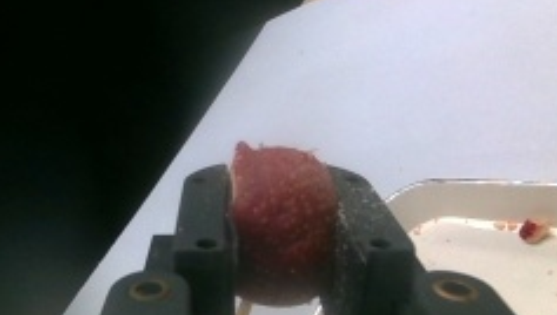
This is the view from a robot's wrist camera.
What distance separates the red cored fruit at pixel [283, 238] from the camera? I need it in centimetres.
8.7
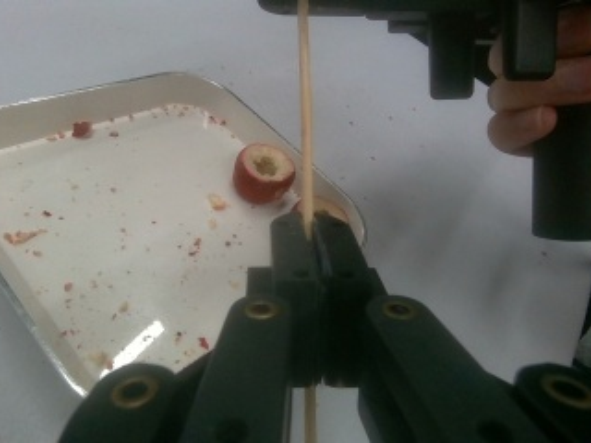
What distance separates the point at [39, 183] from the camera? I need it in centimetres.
16.5
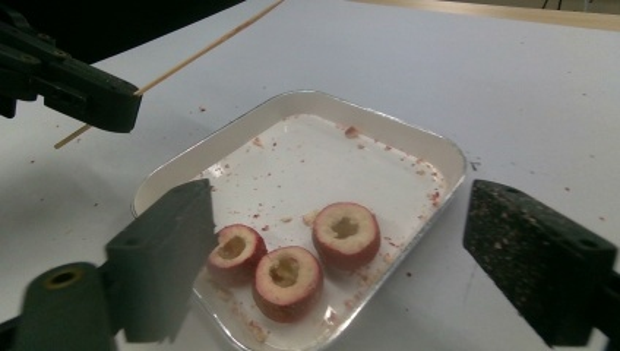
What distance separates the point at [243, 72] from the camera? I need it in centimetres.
32.8
